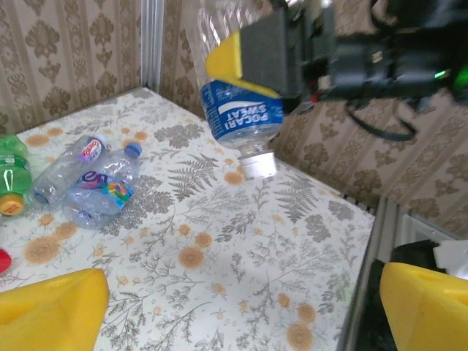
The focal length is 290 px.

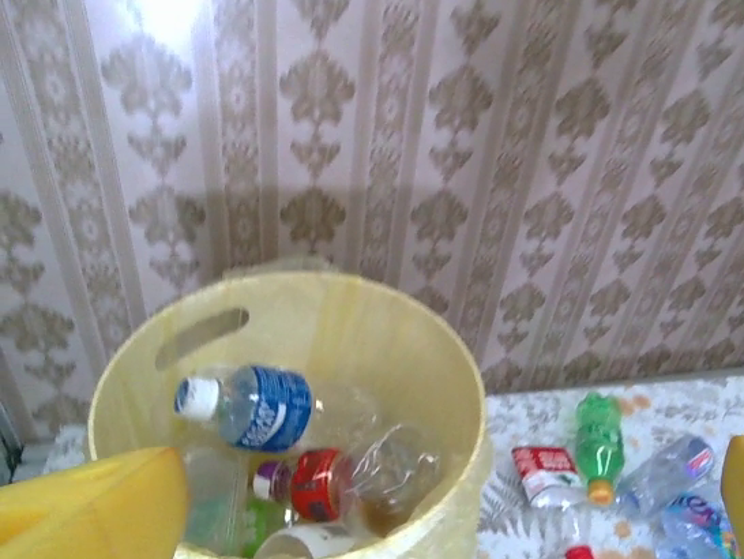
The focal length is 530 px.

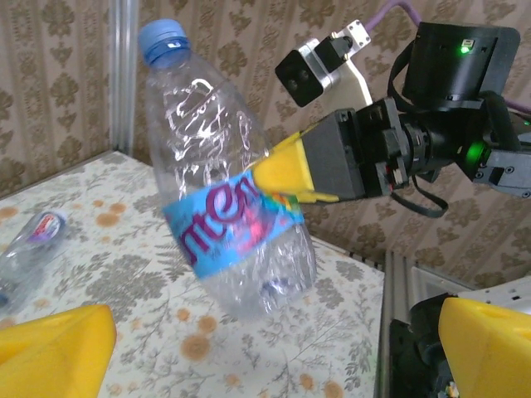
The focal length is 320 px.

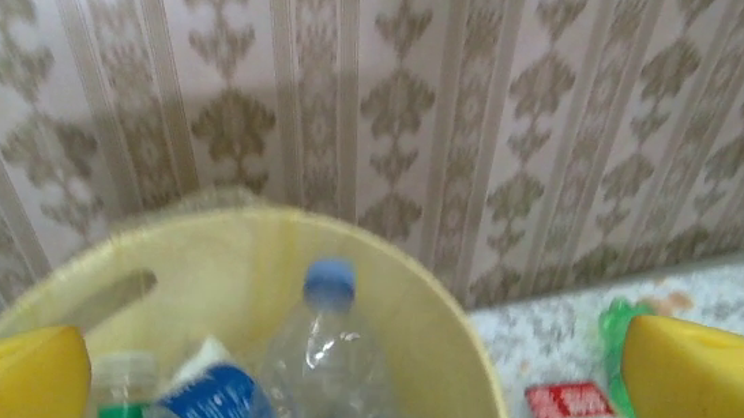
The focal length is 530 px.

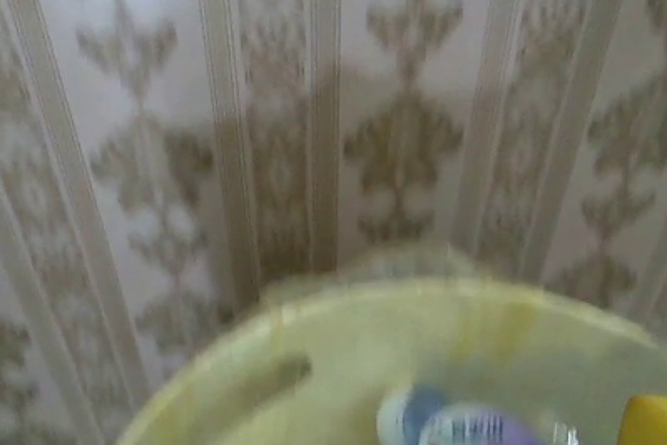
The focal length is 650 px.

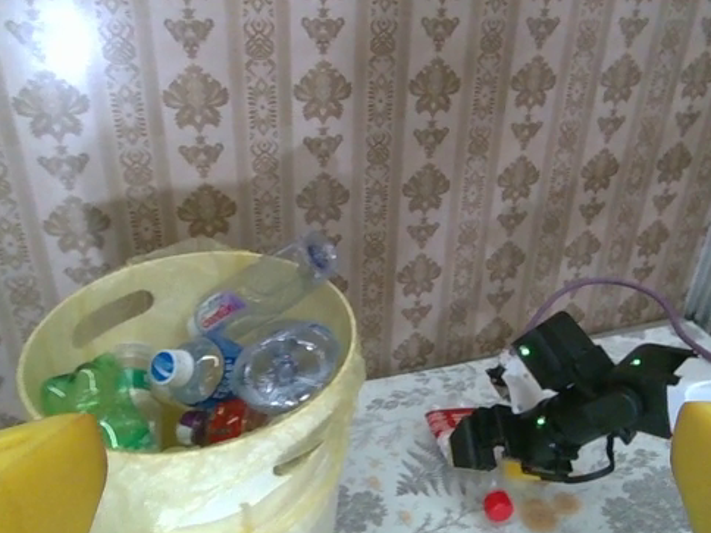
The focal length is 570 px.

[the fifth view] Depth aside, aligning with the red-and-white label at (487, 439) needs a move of 3.1 inches to the right and 4.7 inches down.
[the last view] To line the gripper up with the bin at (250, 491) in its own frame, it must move 10.2 inches down.
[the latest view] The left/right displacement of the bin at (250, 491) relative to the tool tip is 3.4 inches to the left.
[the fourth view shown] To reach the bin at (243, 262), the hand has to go left.
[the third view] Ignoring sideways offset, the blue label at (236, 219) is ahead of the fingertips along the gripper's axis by 3.8 inches.
